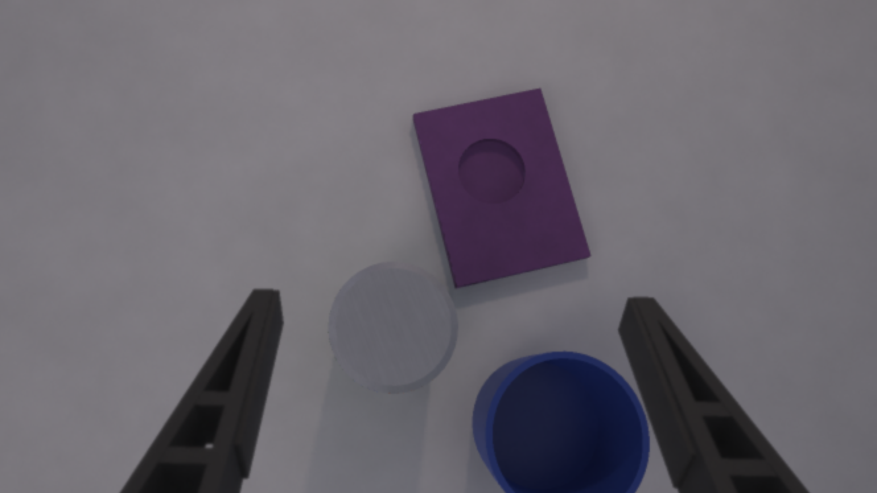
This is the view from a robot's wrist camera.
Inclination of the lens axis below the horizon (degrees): 79
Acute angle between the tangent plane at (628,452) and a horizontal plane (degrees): 88
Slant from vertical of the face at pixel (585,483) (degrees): 3
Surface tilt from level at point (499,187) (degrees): 0
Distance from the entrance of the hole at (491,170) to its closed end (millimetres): 7
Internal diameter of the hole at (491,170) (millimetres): 49
